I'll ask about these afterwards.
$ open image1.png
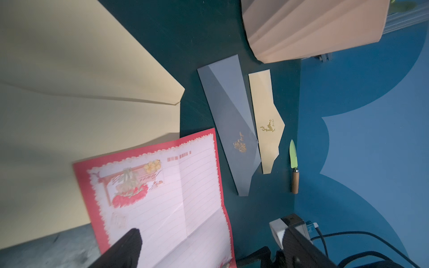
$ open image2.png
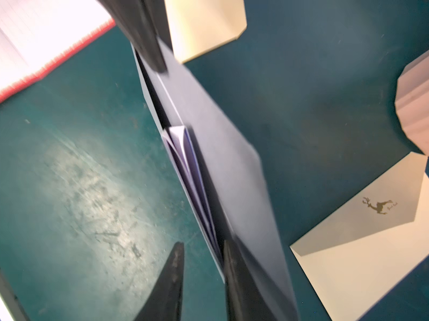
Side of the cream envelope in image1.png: left.
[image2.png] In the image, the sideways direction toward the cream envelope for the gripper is right.
